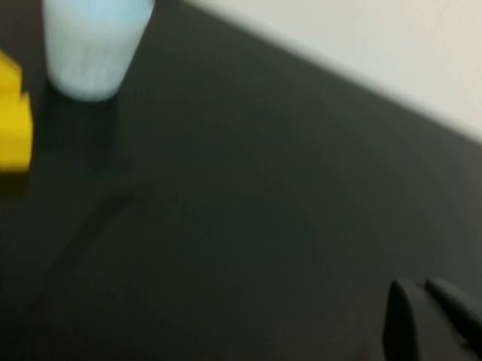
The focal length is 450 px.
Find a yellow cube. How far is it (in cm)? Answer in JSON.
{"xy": [16, 116], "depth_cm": 30.4}
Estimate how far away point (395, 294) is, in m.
0.110
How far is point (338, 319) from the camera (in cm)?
33.6
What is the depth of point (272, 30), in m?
0.568
